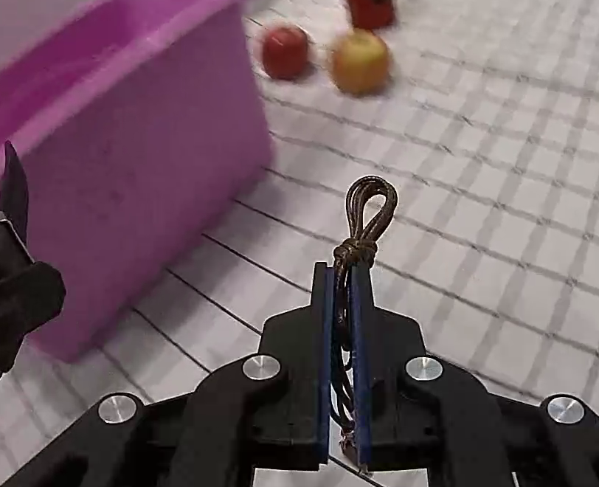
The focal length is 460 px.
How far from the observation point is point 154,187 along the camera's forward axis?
1.145 ft

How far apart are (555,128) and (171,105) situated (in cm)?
35.6

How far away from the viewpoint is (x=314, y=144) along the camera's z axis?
1.502 ft

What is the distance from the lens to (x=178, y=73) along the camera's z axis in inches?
12.35

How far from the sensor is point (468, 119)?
0.422m

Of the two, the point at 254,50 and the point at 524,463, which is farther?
the point at 254,50

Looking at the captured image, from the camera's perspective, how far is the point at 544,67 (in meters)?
0.444

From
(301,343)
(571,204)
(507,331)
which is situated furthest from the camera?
(571,204)

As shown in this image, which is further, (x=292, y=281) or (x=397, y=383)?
(x=292, y=281)

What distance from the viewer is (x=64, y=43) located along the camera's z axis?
0.428m

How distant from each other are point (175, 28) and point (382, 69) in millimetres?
261

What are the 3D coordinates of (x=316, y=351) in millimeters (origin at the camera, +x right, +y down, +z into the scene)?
(3, 22, 92)

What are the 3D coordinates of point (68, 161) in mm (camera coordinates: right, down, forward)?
(-158, -50, 276)

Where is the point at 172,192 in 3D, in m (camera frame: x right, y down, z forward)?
(-0.106, -0.041, 0.368)

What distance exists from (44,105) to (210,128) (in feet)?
0.769

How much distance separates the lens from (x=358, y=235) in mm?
135

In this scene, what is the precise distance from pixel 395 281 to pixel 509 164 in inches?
6.18

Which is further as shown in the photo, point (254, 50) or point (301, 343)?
point (254, 50)

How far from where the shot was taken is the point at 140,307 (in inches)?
15.00

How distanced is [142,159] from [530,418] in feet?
1.036

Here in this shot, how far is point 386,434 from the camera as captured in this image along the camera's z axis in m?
0.071

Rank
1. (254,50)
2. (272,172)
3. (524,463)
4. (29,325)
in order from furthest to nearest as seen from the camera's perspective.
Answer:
(254,50) → (272,172) → (29,325) → (524,463)

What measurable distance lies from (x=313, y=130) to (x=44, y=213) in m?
0.294
